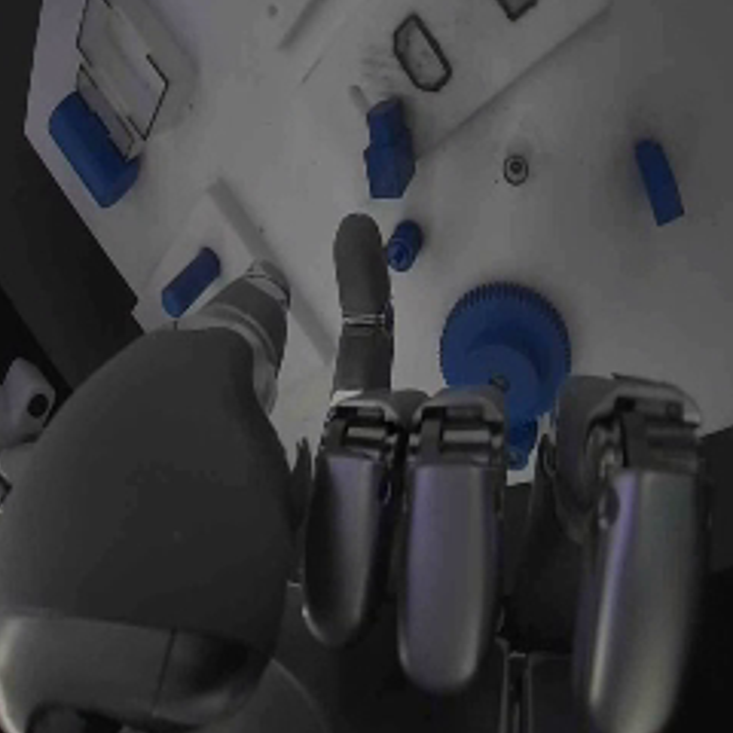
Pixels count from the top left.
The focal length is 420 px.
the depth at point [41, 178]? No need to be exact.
275 mm
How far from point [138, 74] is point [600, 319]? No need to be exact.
232 mm
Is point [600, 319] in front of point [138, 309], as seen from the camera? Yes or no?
yes
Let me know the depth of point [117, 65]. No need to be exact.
165 mm
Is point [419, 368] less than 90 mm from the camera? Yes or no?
no
